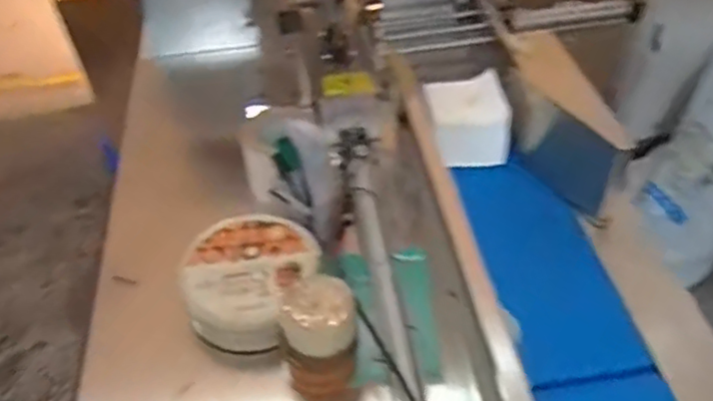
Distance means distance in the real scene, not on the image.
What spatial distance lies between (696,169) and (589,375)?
1066 mm

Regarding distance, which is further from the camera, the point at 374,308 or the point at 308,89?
the point at 308,89

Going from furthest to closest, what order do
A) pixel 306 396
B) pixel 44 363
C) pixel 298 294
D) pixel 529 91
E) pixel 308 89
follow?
1. pixel 44 363
2. pixel 308 89
3. pixel 529 91
4. pixel 306 396
5. pixel 298 294

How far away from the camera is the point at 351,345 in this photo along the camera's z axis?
74.5 centimetres

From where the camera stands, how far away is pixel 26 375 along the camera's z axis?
66.06 inches

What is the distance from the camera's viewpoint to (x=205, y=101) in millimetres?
1361

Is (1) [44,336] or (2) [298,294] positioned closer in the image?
(2) [298,294]

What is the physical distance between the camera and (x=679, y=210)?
1672mm

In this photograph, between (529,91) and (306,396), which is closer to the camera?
(306,396)

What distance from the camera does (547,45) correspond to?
959mm

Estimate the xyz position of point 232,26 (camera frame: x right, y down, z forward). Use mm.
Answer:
(-271, -380, 1413)

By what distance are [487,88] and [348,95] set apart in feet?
0.788

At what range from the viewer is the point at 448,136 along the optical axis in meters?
1.053

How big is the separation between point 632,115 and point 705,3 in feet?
1.100

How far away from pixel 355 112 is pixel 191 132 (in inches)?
16.33

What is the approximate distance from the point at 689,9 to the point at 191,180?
4.489 feet

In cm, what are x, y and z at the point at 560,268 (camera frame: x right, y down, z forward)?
(28.0, 9.4, 88.9)

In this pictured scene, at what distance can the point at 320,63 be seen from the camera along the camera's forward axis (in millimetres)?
1197

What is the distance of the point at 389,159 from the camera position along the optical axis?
111.1cm

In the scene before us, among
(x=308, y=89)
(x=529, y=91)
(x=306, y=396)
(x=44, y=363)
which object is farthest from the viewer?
(x=44, y=363)

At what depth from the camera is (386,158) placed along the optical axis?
3.629ft

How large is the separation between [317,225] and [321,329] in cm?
22.8

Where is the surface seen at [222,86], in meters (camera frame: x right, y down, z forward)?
(-0.284, -0.241, 1.368)
